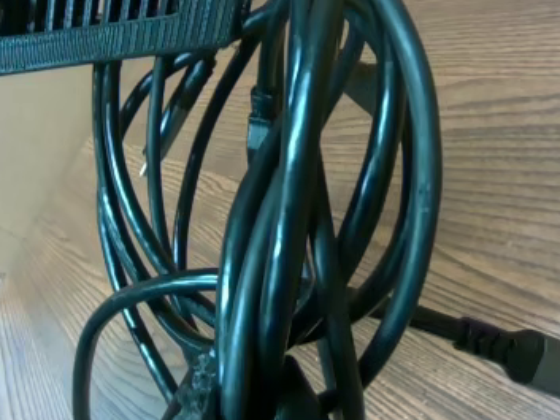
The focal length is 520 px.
Of pixel (21,195) and pixel (435,297), the more distant from the viewpoint is pixel (21,195).
Seen from the camera, pixel (357,111) lies at a depth of 0.425 m.
Between pixel (49,230) and pixel (42,349), the one closer to the camera is pixel (42,349).
The camera sees pixel (529,138) at a depth of 0.305 m.
Pixel (536,416) sits 0.238 m from the camera.
The distance of pixel (435,297) from pixel (357,111) is about 0.183 m.
The real-world distance between pixel (49,230) and pixel (529,138) is approximately 0.730 m.
distance from pixel (21,195) to pixel (42,349) is roughly 0.357 m
